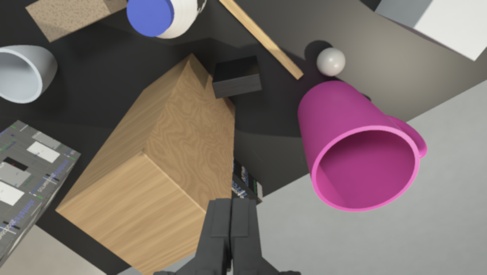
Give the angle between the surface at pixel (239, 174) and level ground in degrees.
89
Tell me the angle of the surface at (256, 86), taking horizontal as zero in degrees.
0
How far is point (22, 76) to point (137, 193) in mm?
277
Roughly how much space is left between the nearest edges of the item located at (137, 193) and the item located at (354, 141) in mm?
75
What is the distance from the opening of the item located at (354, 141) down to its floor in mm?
131
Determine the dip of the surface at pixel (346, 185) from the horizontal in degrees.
87
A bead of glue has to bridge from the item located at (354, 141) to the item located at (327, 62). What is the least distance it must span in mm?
13
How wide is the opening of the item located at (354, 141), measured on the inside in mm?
92
